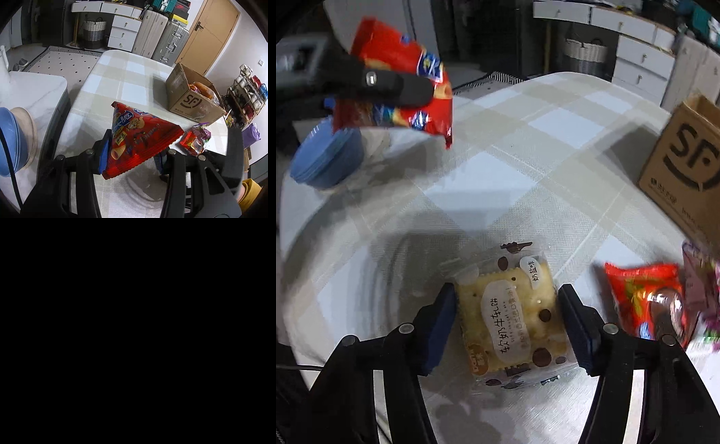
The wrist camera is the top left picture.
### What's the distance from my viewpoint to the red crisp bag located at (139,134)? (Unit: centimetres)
The red crisp bag located at (139,134) sits about 8.5 centimetres away.

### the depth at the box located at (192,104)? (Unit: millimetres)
That's 286 millimetres.

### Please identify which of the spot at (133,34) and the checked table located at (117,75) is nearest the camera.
The closer one is the checked table located at (117,75).

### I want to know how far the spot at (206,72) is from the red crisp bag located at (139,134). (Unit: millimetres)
Roughly 3127 millimetres in a straight line.

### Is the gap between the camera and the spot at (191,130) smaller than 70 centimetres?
yes

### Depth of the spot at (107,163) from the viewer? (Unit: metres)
Roughly 0.079 metres.

